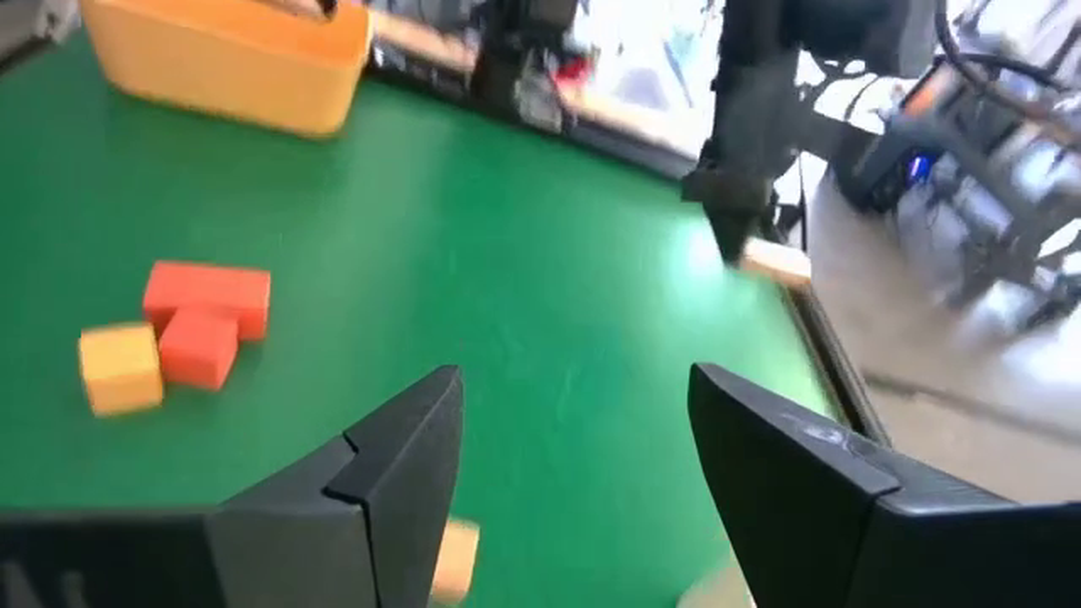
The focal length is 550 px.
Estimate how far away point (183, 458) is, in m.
0.274
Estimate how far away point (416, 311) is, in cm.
39.4
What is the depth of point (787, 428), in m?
0.078
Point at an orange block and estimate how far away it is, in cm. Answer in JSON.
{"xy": [223, 289], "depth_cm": 31.1}
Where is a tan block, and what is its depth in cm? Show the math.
Position in the image: (119, 348)
Edges: (114, 325), (126, 412)
Span in pixels = √((126 - 114)² + (412 - 325)²) = 88 px
True span ≈ 4.5 cm
Depth = focal length · true span / span in pixels = 550 · 4.5 / 88 = 28.1 cm
